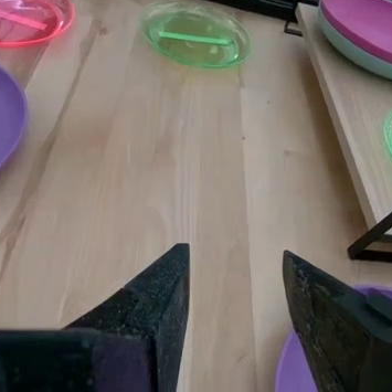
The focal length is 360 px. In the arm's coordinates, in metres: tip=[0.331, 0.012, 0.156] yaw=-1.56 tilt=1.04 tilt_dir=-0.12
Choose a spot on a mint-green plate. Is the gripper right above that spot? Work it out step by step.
Mint-green plate: pixel (361, 59)
Spot straight below the gripper: (161, 375)
Offset right in the picture ≈ 0.209 m
Offset up in the picture ≈ 0.337 m
Picture right, in the arm's axes = (cos(yaw), sin(yaw)) = (cos(-1.56), sin(-1.56)) = (0.011, -1.000)
Picture up, in the arm's axes = (-sin(yaw), cos(yaw)) = (1.000, 0.011)
Move = offset right * picture right + offset up * picture up = 0.209 * (0.011, -1.000) + 0.337 * (1.000, 0.011) = (0.339, -0.205) m
Target = tip + move = (0.331, 0.012) + (0.339, -0.205) = (0.670, -0.193) m
Distance to move = sqrt(0.339^2 + (-0.205)^2) = 0.396 m
Lined up (within 0.02 m)? 0.396 >= 0.02, so no
